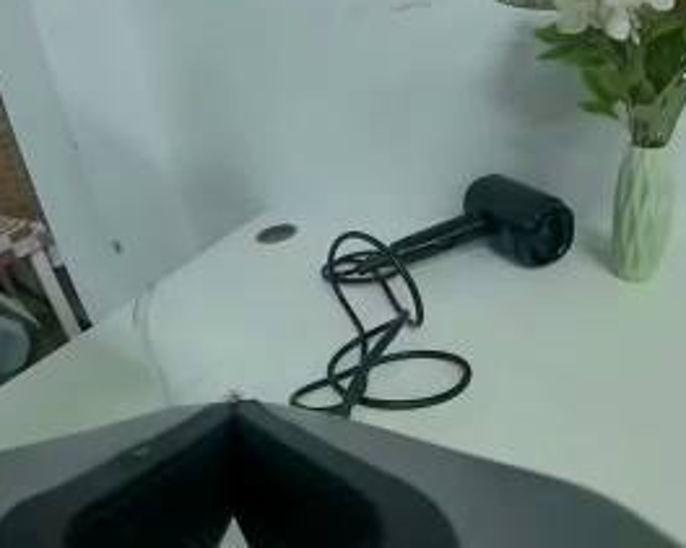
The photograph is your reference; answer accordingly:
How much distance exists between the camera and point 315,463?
86 millimetres

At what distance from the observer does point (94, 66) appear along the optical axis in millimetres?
607

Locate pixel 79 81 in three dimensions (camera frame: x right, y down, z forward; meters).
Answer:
(-0.504, -0.370, 0.589)

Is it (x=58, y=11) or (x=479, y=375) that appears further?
(x=58, y=11)

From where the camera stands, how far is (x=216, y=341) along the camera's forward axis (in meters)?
0.402

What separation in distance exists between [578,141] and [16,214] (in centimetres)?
244.4

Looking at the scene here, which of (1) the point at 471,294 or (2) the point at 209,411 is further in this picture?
(1) the point at 471,294

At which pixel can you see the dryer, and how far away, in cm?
[518, 224], 40.9 cm

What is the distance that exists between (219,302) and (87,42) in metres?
0.614

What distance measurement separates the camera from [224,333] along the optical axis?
1.361 feet

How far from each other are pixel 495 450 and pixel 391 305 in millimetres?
187

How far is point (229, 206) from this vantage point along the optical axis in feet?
2.548

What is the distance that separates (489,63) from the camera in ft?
1.444

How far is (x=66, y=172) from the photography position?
69.9cm

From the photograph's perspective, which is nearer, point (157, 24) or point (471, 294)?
point (471, 294)

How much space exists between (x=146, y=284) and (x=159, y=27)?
558mm

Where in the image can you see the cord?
(380,377)

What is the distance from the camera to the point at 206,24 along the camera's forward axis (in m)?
0.573

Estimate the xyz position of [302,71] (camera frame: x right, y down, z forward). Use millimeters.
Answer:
(-52, -309, 551)
